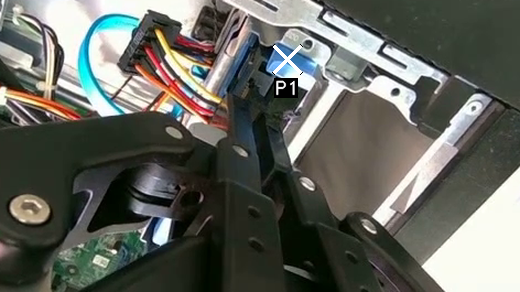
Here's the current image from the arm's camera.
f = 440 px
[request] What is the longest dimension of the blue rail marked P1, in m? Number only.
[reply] 0.017
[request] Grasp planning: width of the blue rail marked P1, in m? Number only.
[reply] 0.010
